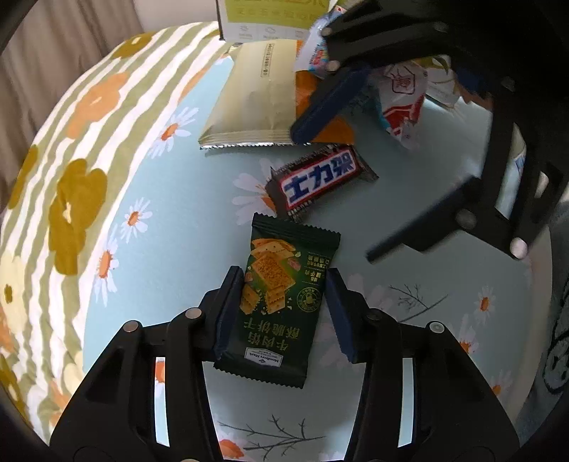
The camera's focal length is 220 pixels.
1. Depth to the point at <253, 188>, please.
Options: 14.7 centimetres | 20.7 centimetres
14.7 centimetres
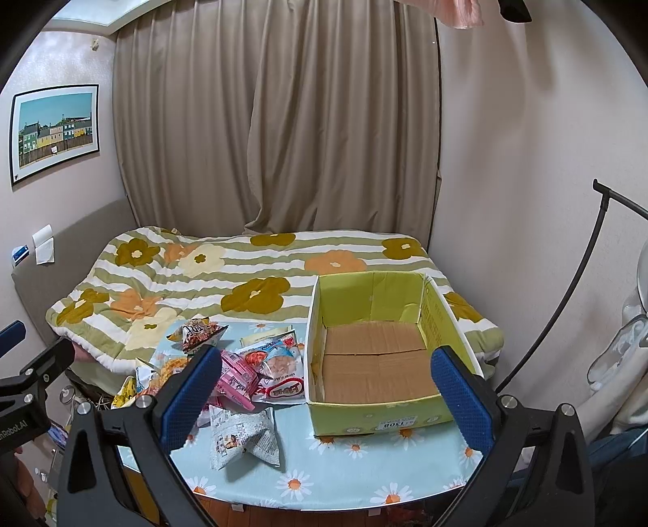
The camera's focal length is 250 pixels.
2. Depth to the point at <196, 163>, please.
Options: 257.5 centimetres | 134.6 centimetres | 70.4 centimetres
134.6 centimetres
